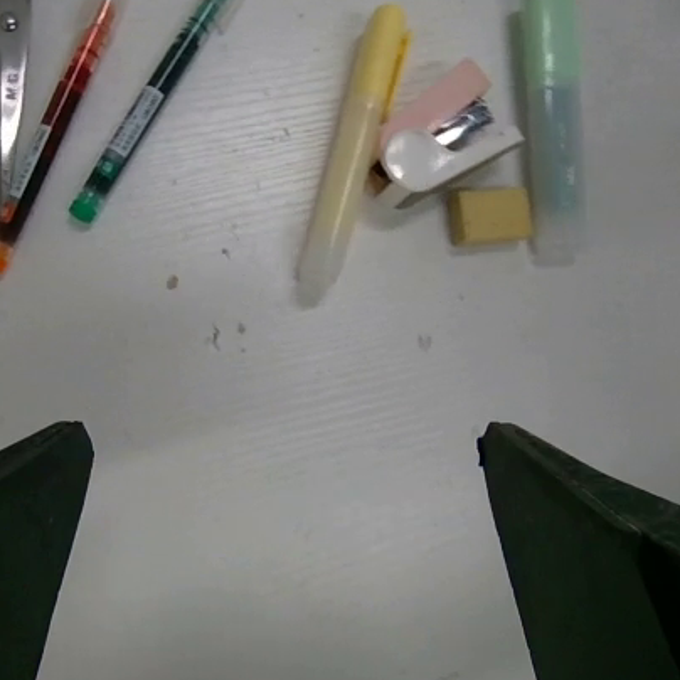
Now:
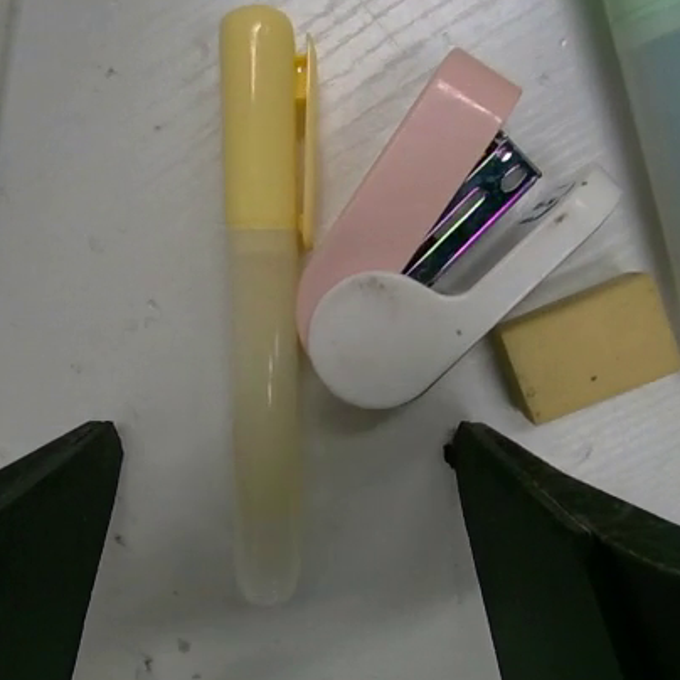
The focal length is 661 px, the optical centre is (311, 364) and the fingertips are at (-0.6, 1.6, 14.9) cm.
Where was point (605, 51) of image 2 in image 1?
[520, 83]
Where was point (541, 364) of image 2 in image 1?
[474, 210]
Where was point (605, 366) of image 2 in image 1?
[500, 221]
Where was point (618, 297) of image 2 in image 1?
[510, 194]
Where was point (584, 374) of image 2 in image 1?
[491, 221]
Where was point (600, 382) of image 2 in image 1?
[496, 227]
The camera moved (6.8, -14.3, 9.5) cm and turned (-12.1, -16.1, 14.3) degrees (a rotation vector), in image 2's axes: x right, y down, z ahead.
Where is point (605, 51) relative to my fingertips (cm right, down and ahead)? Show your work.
In image 1: (520, 83)
Lens distortion: small
Without the rotation = (520, 83) rotated by (12.1, 16.1, -14.3) degrees = (675, -243)
Shift in y = -243 - 51 = -294 px
Pixels from centre = -243 - 364 = -607 px
Depth = (focal length * move down - pixels from centre * move ahead) / shift = (661 * (-14.3) - (-607) * 9.5) / (-294) = (-9452.3 - (-5766.5)) / (-294) = -3685.8 / (-294) = 12.5 cm
Right of the camera = (x - centre x) * depth / focal length = (605 - 311) * 12.5 / 661 = 5.6 cm
Down from the camera = (y - centre y) * depth / focal length = (51 - 364) * 12.5 / 661 = -5.9 cm
Offset = (right, down, depth) - fingertips = (5.6, -5.9, 12.5) - (-0.6, 1.6, 14.9) = (6.2, -7.5, -2.4) cm
Between the fingers? no
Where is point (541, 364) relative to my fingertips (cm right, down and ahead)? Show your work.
In image 1: (474, 210)
Lens distortion: small
Without the rotation = (474, 210) rotated by (12.1, 16.1, -14.3) degrees = (641, -46)
Shift in y = -46 - 364 = -410 px
Pixels from centre = -46 - 364 = -410 px
Depth = (focal length * move down - pixels from centre * move ahead) / shift = (661 * (-14.3) - (-410) * 9.5) / (-410) = (-9452.3 - (-3895)) / (-410) = -5557.3 / (-410) = 13.6 cm
Right of the camera = (x - centre x) * depth / focal length = (541 - 311) * 13.6 / 661 = 4.7 cm
Down from the camera = (y - centre y) * depth / focal length = (364 - 364) * 13.6 / 661 = 0.0 cm
Offset = (right, down, depth) - fingertips = (4.7, 0.0, 13.6) - (-0.6, 1.6, 14.9) = (5.3, -1.6, -1.3) cm
Between the fingers? no
